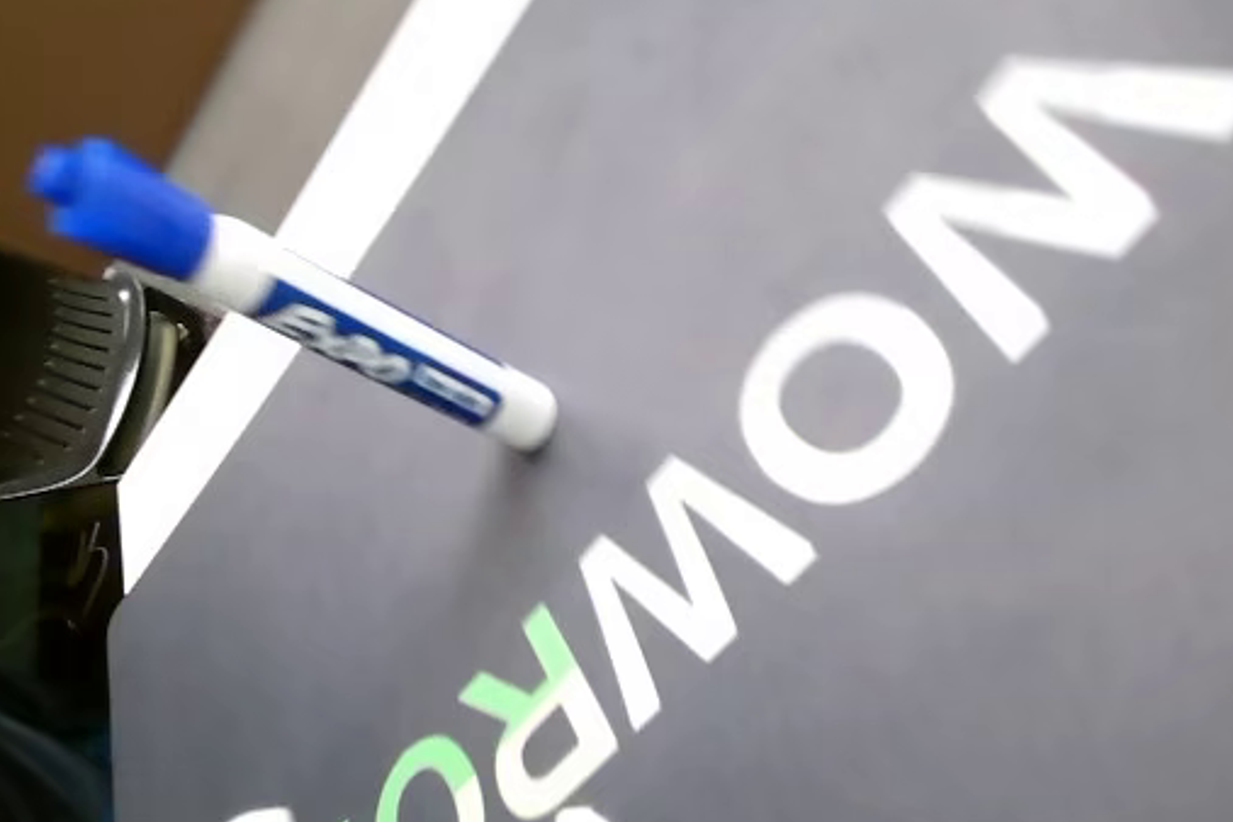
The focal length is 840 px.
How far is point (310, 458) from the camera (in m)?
0.301
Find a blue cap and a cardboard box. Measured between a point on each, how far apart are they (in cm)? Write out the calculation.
Blue cap: at (113, 203), depth ≈ 14.4 cm
Cardboard box: at (6, 8), depth ≈ 55.9 cm
Offset across the image ≈ 36.8 cm
Depth offset = 55.9 − 14.4 = 41.5 cm
Straight-line distance = √(offset across the image² + depth offset²) = √(36.8² + 41.5²) = 55.5 cm
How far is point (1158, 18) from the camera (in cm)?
13.8
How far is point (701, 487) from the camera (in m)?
0.177
